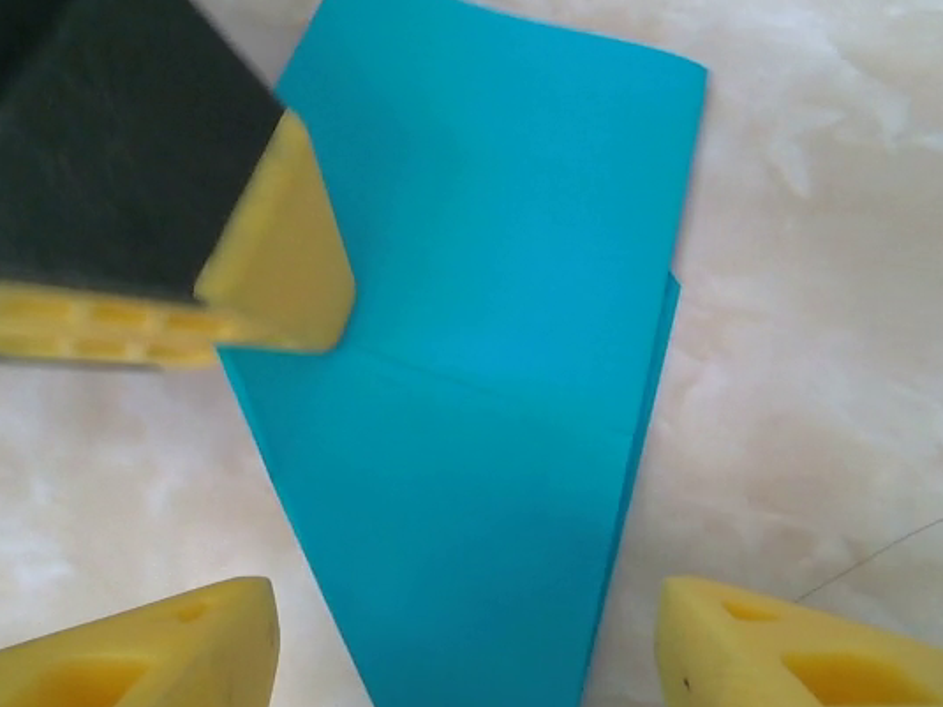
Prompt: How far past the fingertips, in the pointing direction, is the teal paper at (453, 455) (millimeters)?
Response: Roughly 55 mm.

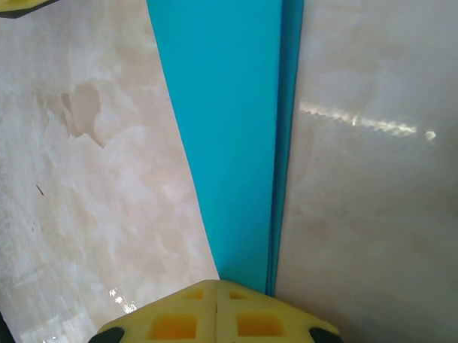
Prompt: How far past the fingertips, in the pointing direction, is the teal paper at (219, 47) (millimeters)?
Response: Roughly 14 mm.

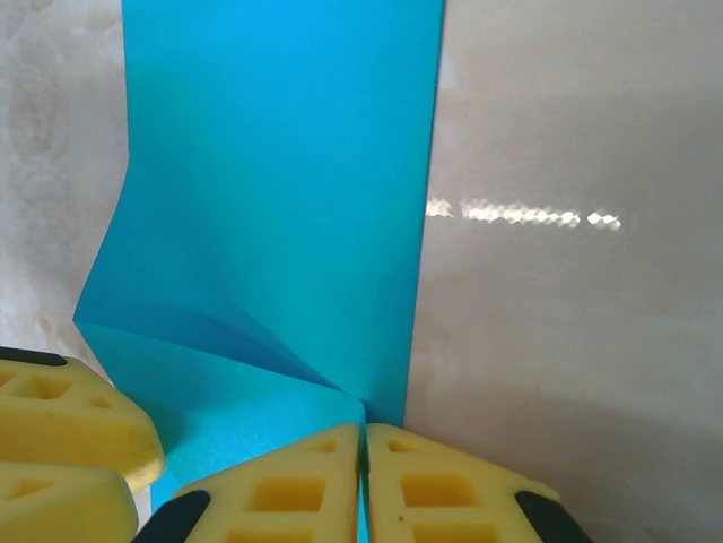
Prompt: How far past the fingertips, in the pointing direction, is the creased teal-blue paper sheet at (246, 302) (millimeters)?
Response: Roughly 26 mm.

